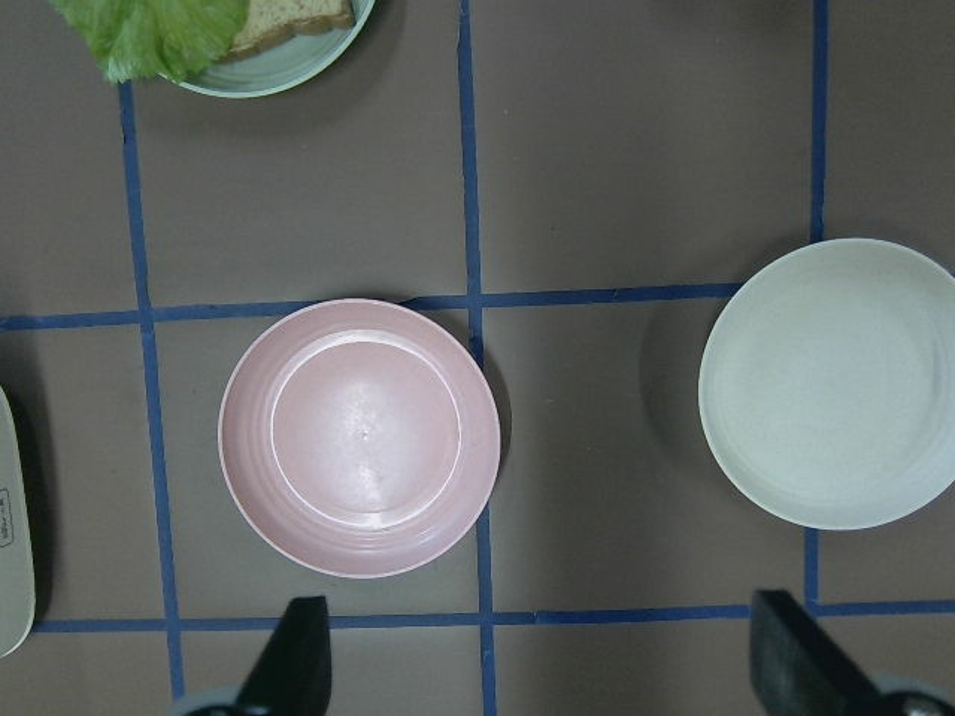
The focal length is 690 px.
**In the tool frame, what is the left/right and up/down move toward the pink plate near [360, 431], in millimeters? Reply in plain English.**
In gripper coordinates, pointing the fingers straight at the pink plate near [360, 431] calls for a shift of 105 millimetres to the left and 35 millimetres down.

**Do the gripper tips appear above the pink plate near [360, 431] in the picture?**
No.

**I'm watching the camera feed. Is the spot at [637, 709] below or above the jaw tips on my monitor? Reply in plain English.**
In the camera image, the spot at [637, 709] is below the jaw tips.

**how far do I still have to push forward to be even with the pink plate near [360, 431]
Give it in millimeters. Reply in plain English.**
In the pointing direction, the distance still to close between the jaws and the pink plate near [360, 431] is 351 millimetres.

